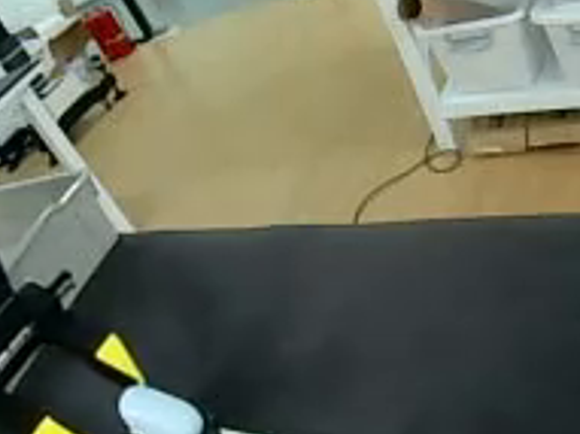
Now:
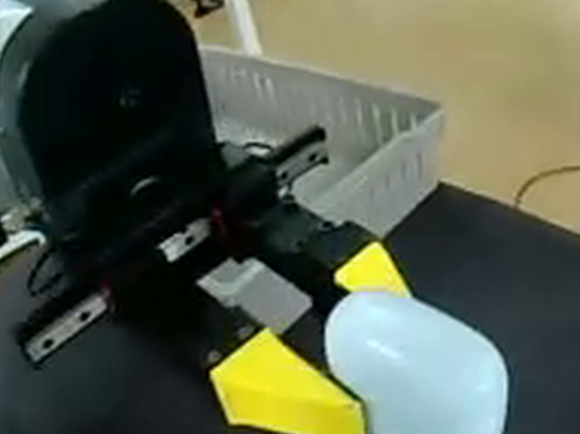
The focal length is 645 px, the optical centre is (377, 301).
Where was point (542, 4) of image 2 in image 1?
[347, 37]
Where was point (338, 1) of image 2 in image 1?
[178, 103]
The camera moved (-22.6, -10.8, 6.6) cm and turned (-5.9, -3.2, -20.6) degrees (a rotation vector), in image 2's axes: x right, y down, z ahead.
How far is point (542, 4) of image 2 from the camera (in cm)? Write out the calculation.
In image 1: (347, 37)
Lens distortion: too large to triangulate
Depth by eye: about 254.1 cm
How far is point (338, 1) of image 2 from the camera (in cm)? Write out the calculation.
In image 1: (178, 103)
Lens distortion: too large to triangulate
Depth by eye: about 289.7 cm
